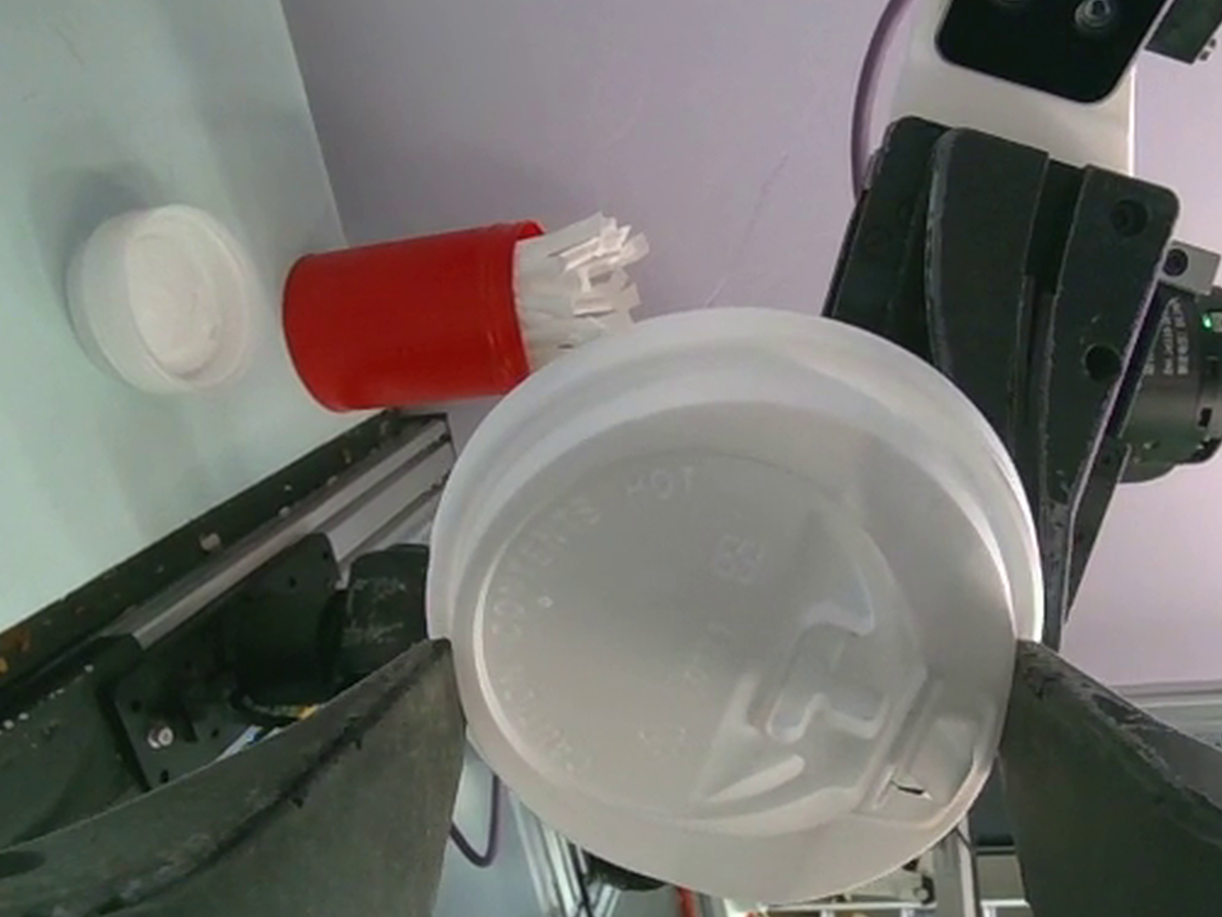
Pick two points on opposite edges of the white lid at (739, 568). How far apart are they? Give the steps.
Actual span ≈ 8.5 cm
Edges: (631, 866), (829, 323)
Span in pixels = sqrt((829 - 631)^2 + (866 - 323)^2) = 578 px
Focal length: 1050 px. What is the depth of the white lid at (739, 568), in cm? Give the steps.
Distance from the camera = focal length * actual span / span in pixels = 1050 * 8.5 / 578 = 15.4 cm
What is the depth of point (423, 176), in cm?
77.9
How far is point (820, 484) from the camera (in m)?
0.139
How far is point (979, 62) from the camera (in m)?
0.225
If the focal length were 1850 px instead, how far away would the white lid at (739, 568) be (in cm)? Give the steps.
Distance from the camera = focal length * actual span / span in pixels = 1850 * 8.5 / 578 = 27.2 cm
